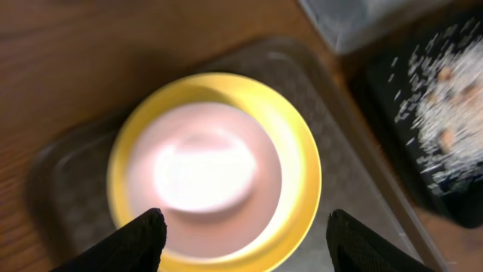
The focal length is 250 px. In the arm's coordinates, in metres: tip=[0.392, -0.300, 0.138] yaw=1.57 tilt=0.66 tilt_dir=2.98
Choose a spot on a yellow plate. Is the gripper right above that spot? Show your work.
Yellow plate: at (234, 90)
Spot straight below the gripper: (223, 200)
Gap right in the image ~ 0.007 m
Gap up in the image ~ 0.104 m
Image right, in the arm's axes = (cos(yaw), sin(yaw)) = (cos(1.57), sin(1.57)) = (0.001, 1.000)
Image up, in the arm's axes = (-sin(yaw), cos(yaw)) = (-1.000, 0.001)
Move = gap right * image right + gap up * image up = 0.007 * (0.001, 1.000) + 0.104 * (-1.000, 0.001) = (-0.104, 0.007) m
New position = tip + move = (0.392, -0.300) + (-0.104, 0.007) = (0.288, -0.293) m
Length of the move = sqrt((-0.104)**2 + 0.007**2) = 0.104 m
Lined up (within 0.02 m)? 0.104 >= 0.02, so no
